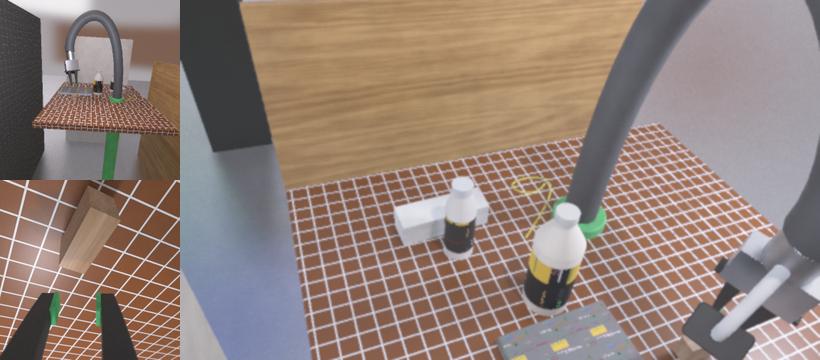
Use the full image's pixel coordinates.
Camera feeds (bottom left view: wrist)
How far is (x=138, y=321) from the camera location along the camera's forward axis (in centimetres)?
29.1

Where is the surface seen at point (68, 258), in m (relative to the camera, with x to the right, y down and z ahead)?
(-0.017, -0.009, 0.156)

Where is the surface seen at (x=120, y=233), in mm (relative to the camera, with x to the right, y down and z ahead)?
(28, -33, 184)

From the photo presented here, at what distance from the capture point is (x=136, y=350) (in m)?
0.356

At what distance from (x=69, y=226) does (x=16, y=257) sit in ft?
0.216

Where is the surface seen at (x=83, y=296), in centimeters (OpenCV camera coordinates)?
(-0.8, 3.2, 24.4)

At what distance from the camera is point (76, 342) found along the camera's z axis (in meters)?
0.323

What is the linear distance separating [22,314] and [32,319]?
190 millimetres

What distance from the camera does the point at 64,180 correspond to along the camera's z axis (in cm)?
14.9

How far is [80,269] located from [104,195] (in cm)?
6.0

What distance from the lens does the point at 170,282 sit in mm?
235

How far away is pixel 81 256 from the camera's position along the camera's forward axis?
0.156 meters

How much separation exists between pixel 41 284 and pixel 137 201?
0.429ft

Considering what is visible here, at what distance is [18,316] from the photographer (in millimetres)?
265

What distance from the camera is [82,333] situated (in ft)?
0.999

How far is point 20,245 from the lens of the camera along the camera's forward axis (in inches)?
7.37
